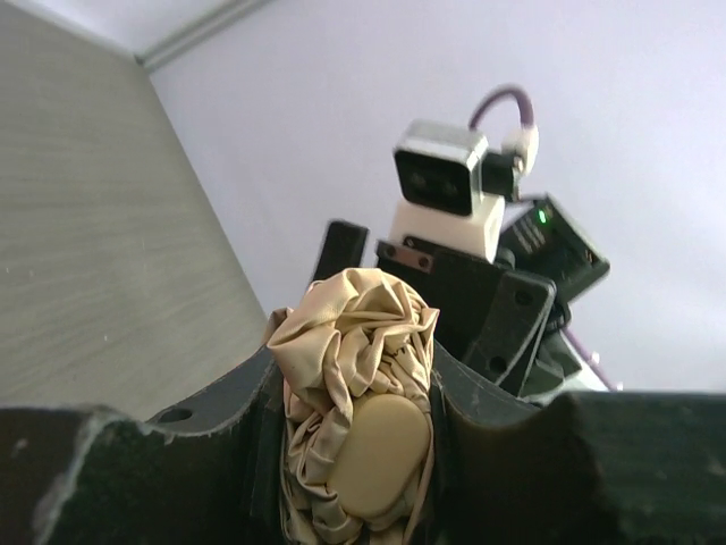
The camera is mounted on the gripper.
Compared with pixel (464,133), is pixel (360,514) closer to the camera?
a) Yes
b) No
a)
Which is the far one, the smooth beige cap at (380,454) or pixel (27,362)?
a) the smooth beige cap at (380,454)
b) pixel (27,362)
b)
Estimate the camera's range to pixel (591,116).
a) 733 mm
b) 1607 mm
a)
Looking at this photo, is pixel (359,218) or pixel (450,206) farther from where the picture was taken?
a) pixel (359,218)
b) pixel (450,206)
a)
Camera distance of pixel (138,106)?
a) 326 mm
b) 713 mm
b)
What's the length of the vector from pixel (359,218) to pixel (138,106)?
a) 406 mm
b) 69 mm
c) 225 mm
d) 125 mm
a)
